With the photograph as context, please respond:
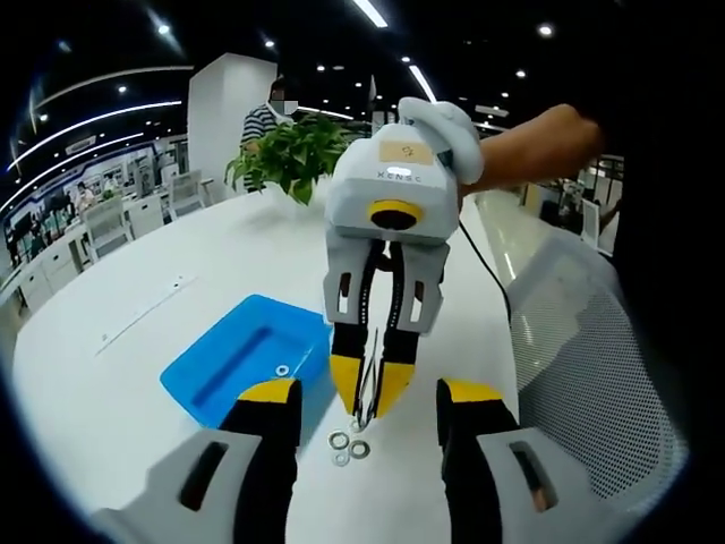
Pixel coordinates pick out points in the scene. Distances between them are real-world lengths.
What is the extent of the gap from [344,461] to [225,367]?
0.171m

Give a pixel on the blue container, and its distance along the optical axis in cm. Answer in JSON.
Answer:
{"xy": [232, 353], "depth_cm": 24.6}

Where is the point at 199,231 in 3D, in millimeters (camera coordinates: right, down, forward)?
(-558, -138, 645)

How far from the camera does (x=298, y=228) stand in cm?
65.9

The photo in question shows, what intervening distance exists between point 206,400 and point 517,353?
44.7 centimetres

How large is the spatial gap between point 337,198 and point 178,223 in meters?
1.004

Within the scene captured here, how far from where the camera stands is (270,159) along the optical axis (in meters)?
0.597

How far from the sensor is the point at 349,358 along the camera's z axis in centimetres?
15.1

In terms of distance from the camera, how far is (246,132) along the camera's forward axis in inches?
45.35

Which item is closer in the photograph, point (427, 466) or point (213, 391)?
point (427, 466)

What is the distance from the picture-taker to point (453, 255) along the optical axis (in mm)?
533

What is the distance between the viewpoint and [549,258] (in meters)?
0.324

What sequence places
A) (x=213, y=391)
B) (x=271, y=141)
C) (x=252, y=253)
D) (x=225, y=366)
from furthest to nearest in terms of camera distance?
(x=271, y=141), (x=252, y=253), (x=225, y=366), (x=213, y=391)

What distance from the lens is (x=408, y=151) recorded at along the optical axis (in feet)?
0.329

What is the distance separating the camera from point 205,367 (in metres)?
0.205

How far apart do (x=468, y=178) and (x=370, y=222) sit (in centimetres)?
5.9

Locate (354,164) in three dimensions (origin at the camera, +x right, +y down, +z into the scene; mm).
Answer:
(-6, -49, 100)

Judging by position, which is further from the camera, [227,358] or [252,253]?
[252,253]
